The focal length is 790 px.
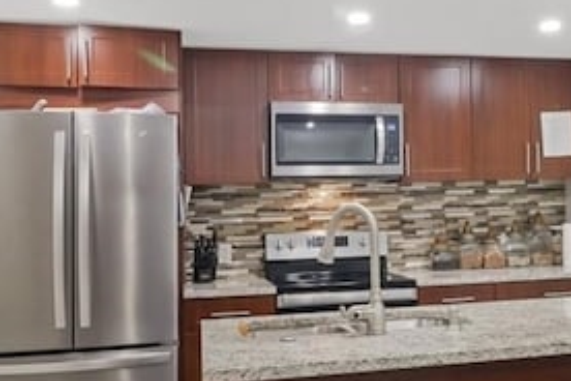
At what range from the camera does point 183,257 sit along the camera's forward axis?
4491mm

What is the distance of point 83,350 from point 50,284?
13.4 inches

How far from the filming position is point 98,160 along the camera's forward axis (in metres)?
3.88

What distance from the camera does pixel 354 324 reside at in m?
2.48

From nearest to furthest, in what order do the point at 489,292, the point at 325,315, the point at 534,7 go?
the point at 325,315 < the point at 534,7 < the point at 489,292

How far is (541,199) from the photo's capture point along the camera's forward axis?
5280mm

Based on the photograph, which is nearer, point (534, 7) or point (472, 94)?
point (534, 7)

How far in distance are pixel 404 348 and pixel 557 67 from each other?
3492mm

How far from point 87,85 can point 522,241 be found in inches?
112

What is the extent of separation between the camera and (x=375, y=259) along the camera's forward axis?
94.8 inches

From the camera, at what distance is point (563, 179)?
5119 mm

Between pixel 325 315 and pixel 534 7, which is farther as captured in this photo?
pixel 534 7

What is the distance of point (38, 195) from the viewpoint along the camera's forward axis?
12.5 feet

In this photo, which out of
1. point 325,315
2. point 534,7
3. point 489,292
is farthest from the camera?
point 489,292

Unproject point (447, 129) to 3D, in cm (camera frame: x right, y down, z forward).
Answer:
(101, -38, 488)

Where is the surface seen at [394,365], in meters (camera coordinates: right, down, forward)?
(0.27, 0.44, 1.94)

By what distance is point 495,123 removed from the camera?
4929mm

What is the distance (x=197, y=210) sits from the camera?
487cm

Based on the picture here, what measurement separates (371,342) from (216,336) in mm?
533

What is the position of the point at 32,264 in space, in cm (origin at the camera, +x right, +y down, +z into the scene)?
(-111, 34, 380)

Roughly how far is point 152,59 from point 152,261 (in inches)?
41.3

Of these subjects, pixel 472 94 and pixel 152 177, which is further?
pixel 472 94

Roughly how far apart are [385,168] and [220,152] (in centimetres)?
96
